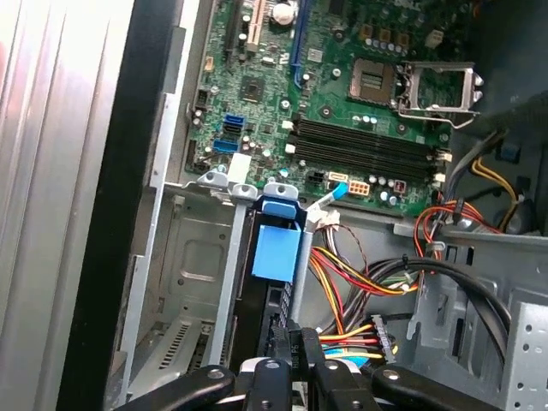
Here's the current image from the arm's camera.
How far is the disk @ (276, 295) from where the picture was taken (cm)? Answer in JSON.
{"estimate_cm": 17.6}
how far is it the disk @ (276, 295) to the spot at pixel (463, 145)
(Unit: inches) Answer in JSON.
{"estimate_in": 10.7}
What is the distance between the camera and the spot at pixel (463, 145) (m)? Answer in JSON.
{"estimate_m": 0.339}
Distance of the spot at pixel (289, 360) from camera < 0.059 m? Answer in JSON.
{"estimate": false}
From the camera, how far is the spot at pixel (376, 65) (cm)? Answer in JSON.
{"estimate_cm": 32.1}
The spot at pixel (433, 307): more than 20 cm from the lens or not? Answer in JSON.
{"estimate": true}
